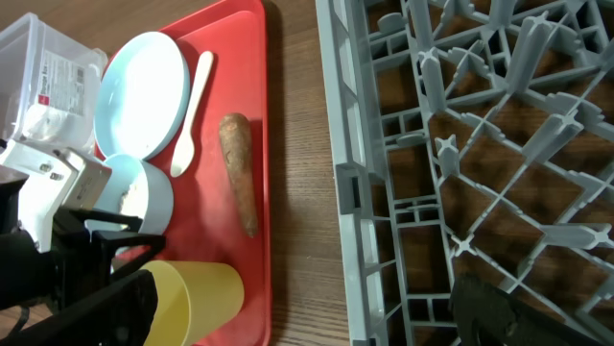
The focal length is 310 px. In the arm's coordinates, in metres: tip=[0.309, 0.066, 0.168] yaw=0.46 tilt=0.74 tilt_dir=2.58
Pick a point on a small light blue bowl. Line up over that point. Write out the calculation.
Small light blue bowl: pixel (144, 95)
Spot straight below the gripper: (393, 255)
Error right in the image ≈ -0.336 m
Error up in the image ≈ 0.200 m
Image right, in the arm's axes = (cos(yaw), sin(yaw)) = (cos(0.46), sin(0.46)) = (0.896, 0.444)
Image up, in the arm's axes = (-sin(yaw), cos(yaw)) = (-0.444, 0.896)
Move = error right × image right + error up × image up = -0.336 × (0.896, 0.444) + 0.200 × (-0.444, 0.896) = (-0.390, 0.030) m
Target = tip + move = (0.309, 0.066) + (-0.390, 0.030) = (-0.081, 0.096) m
Distance to move = √((-0.390)² + 0.030²) = 0.391 m
Already lined up (within 0.02 m)? 0.391 ≥ 0.02, so no
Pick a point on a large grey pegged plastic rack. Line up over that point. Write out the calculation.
Large grey pegged plastic rack: pixel (361, 53)
Spot straight below the gripper: (393, 255)
Error right in the image ≈ -0.017 m
Error up in the image ≈ 0.160 m
Image right, in the arm's axes = (cos(yaw), sin(yaw)) = (cos(0.46), sin(0.46)) = (0.896, 0.444)
Image up, in the arm's axes = (-sin(yaw), cos(yaw)) = (-0.444, 0.896)
Move = error right × image right + error up × image up = -0.017 × (0.896, 0.444) + 0.160 × (-0.444, 0.896) = (-0.086, 0.136) m
Target = tip + move = (0.309, 0.066) + (-0.086, 0.136) = (0.223, 0.202) m
Distance to move = √((-0.086)² + 0.136²) = 0.161 m
Already lined up (within 0.02 m)? 0.161 ≥ 0.02, so no
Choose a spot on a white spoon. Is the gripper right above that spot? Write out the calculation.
White spoon: pixel (184, 148)
Spot straight below the gripper: (393, 255)
Error right in the image ≈ -0.241 m
Error up in the image ≈ 0.111 m
Image right, in the arm's axes = (cos(yaw), sin(yaw)) = (cos(0.46), sin(0.46)) = (0.896, 0.444)
Image up, in the arm's axes = (-sin(yaw), cos(yaw)) = (-0.444, 0.896)
Move = error right × image right + error up × image up = -0.241 × (0.896, 0.444) + 0.111 × (-0.444, 0.896) = (-0.265, -0.008) m
Target = tip + move = (0.309, 0.066) + (-0.265, -0.008) = (0.044, 0.058) m
Distance to move = √((-0.265)² + (-0.008)²) = 0.265 m
Lined up (within 0.02 m)? 0.265 ≥ 0.02, so no
